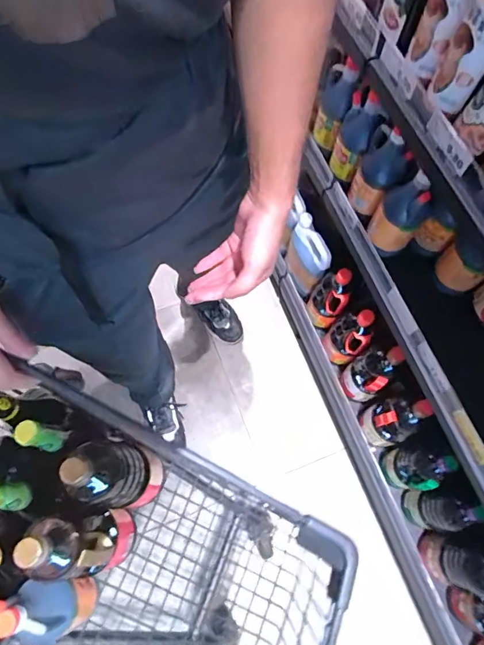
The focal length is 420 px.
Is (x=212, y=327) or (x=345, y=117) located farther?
(x=212, y=327)

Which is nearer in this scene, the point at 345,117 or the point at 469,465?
the point at 469,465

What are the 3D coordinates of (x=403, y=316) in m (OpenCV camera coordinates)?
(0.303, -0.011, 0.787)

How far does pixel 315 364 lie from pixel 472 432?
1.760 feet

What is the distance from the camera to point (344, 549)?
1.415 feet

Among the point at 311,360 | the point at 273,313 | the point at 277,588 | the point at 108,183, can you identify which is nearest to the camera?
the point at 108,183

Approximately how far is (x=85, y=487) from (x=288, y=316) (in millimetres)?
891

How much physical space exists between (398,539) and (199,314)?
0.792 m

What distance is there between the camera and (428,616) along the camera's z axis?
981 millimetres

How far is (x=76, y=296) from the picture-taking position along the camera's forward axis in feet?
1.654

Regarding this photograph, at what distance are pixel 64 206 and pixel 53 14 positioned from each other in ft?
0.599

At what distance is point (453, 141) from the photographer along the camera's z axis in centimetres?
54.2

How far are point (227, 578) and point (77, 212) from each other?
2.007 ft

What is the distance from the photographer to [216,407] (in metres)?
1.255

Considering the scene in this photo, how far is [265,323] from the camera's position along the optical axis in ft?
4.546

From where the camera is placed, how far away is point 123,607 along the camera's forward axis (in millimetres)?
679

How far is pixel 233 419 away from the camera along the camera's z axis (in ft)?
4.069

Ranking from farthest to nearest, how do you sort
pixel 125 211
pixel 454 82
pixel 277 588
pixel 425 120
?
pixel 277 588
pixel 425 120
pixel 454 82
pixel 125 211

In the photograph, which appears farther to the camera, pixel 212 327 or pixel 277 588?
pixel 212 327

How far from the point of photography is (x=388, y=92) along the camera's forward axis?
619mm

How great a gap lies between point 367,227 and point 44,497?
2.430 ft

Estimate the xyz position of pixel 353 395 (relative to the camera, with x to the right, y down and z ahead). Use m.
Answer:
(0.286, 0.188, 1.081)

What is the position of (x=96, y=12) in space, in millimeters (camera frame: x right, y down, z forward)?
(-72, -153, 208)
